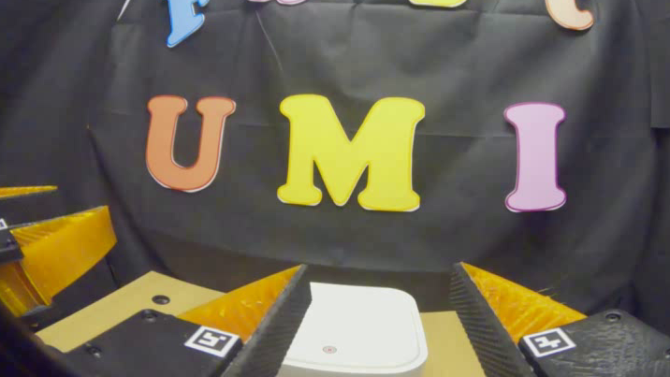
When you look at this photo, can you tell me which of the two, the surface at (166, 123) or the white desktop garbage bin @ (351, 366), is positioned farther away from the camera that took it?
surface at (166, 123)
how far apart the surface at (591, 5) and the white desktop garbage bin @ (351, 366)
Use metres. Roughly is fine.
1.07
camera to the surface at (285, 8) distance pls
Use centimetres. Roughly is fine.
72
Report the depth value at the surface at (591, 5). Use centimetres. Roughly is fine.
47
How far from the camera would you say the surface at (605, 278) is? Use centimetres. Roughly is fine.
58
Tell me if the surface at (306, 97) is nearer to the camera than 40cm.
no
